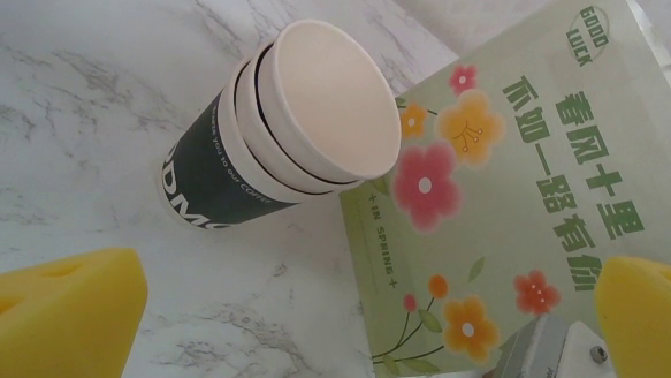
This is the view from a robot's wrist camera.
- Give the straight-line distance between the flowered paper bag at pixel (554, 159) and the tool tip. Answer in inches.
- 8.3 in.
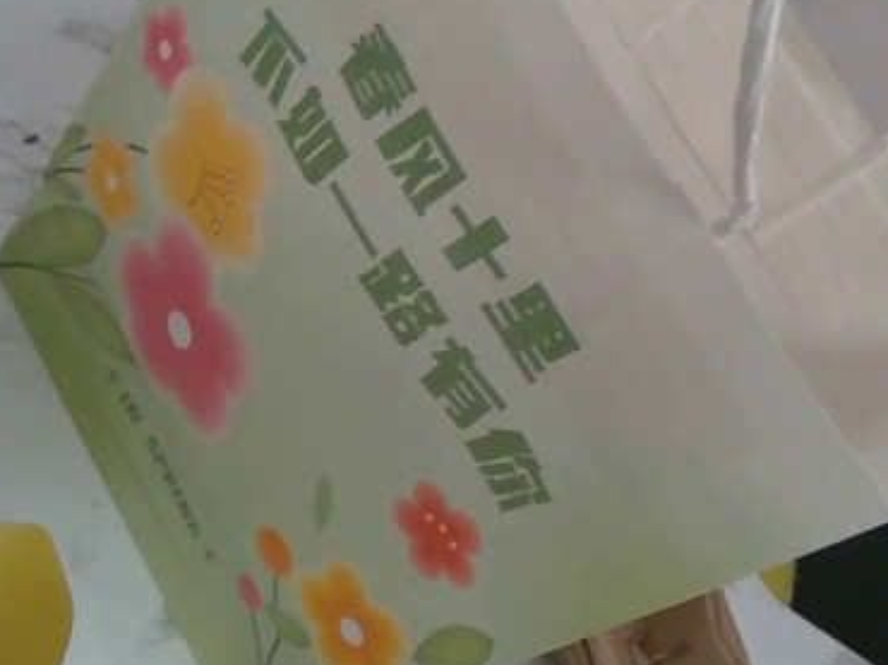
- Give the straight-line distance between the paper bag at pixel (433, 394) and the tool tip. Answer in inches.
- 5.3 in.
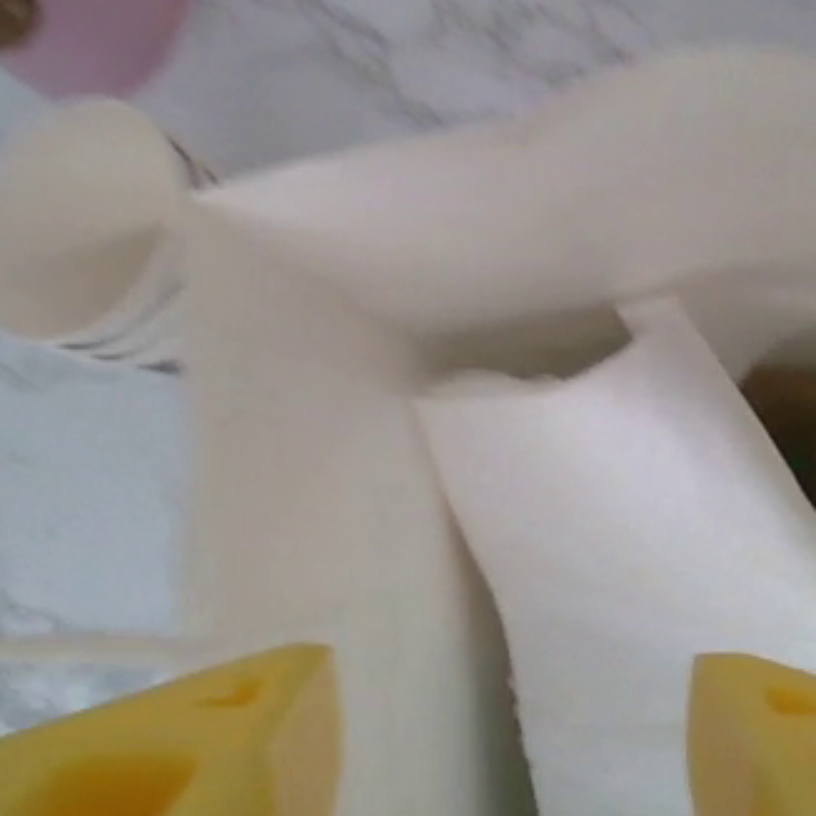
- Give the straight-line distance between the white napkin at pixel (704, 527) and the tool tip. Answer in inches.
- 4.4 in.
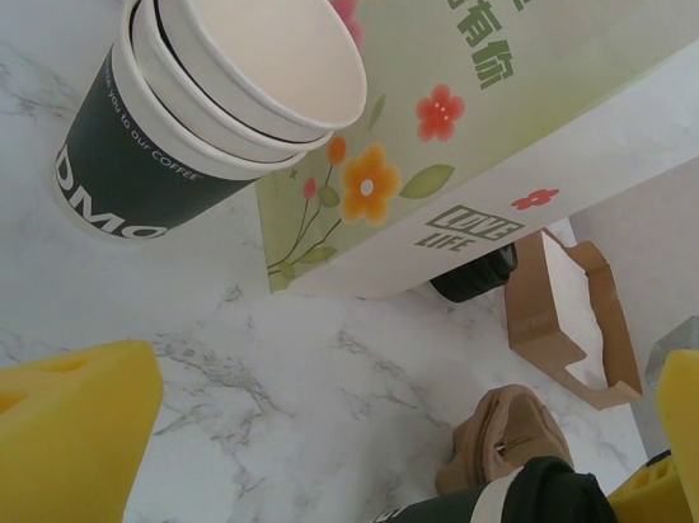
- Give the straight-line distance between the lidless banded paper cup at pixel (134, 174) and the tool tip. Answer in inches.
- 6.2 in.
